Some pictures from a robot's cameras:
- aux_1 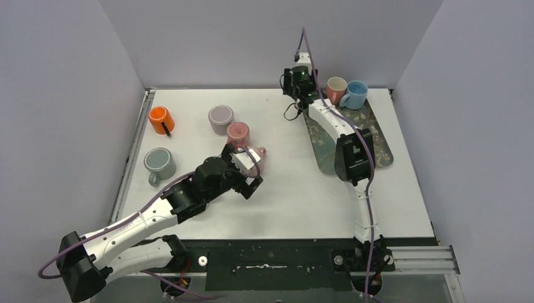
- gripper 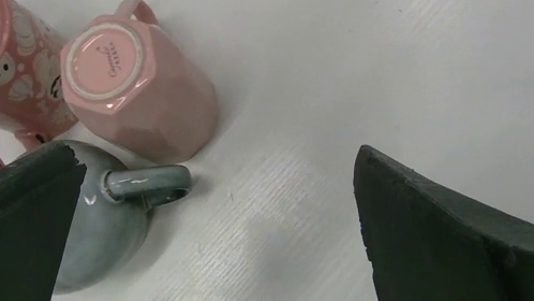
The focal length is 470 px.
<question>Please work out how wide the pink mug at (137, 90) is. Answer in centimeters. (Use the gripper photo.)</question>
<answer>7.0 cm</answer>
